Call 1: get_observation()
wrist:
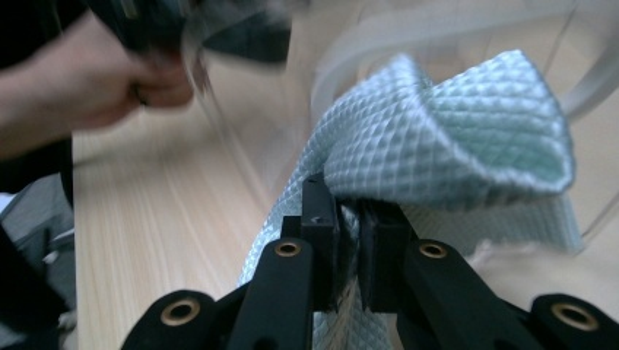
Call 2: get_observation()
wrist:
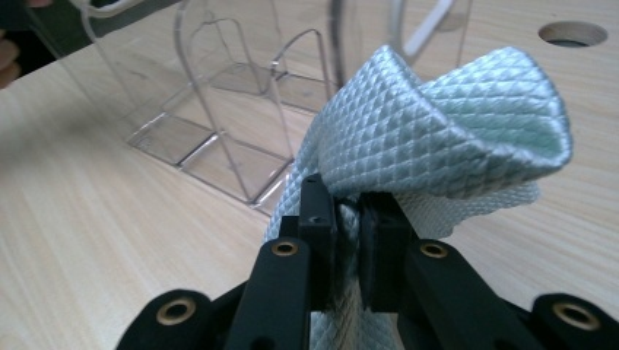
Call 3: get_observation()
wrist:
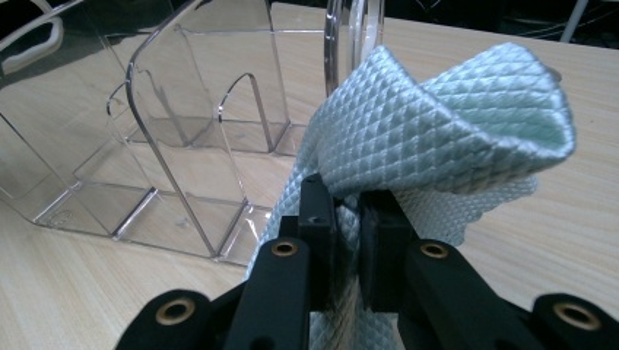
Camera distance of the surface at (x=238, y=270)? Roughly 19.1 cm.
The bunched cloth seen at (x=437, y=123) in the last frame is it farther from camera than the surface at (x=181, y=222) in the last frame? Nope
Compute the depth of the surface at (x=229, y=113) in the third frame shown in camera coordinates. Maybe 31.8 cm.
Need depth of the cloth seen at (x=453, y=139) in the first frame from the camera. Around 6.9 cm.
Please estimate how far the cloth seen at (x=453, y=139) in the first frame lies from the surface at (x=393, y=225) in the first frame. Straight line: 2.3 cm.
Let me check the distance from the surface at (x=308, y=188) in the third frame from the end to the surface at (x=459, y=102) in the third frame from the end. About 4.5 cm, straight-line.
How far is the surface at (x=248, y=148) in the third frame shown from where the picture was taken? The surface at (x=248, y=148) in the third frame shown sits about 27.5 cm away.
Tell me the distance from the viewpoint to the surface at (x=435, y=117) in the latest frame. 6.6 cm from the camera.
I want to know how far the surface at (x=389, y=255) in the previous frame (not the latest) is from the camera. About 7.2 cm.
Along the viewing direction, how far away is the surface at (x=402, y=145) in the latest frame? The camera is 7.2 cm from the surface at (x=402, y=145) in the latest frame.
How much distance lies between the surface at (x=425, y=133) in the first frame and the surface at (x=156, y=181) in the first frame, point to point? Around 25.4 cm, point to point.
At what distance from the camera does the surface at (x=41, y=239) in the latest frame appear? The depth is 22.7 cm.
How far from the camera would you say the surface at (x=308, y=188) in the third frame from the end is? I'd say 9.2 cm.
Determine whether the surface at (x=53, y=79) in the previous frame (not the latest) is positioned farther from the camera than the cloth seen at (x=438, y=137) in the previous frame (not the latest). Yep
